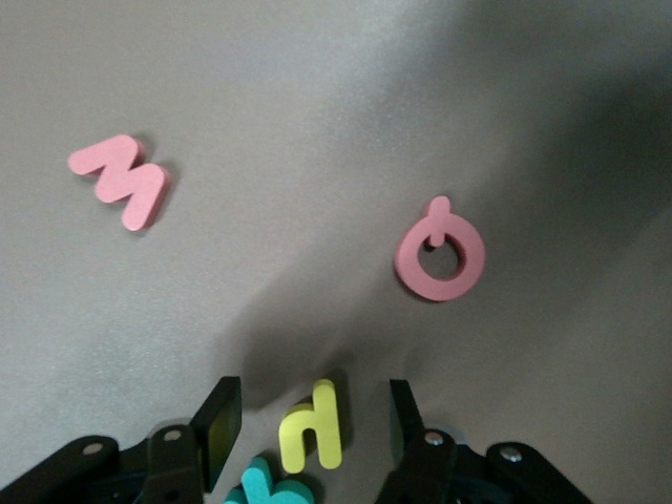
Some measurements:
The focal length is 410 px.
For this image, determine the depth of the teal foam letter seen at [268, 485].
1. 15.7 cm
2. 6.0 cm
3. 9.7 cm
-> 1. 15.7 cm
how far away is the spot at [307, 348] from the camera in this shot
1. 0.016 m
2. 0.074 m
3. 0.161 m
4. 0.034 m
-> 3. 0.161 m
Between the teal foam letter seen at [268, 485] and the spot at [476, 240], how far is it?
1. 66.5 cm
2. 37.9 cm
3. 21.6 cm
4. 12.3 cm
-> 4. 12.3 cm
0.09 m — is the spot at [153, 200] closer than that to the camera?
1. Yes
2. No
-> 2. No
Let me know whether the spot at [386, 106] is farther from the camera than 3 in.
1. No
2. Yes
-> 2. Yes
